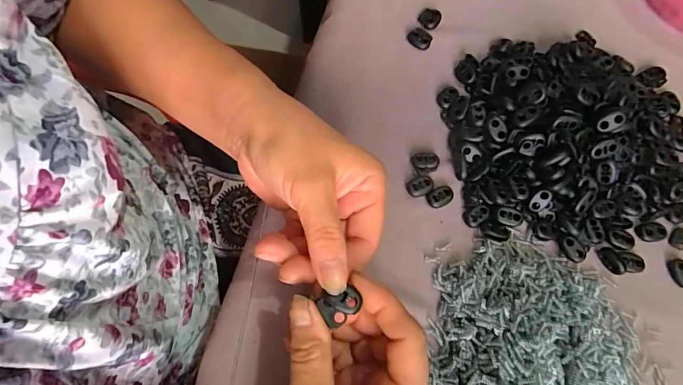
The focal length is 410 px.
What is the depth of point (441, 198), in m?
0.317
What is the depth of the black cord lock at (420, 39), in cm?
36.7
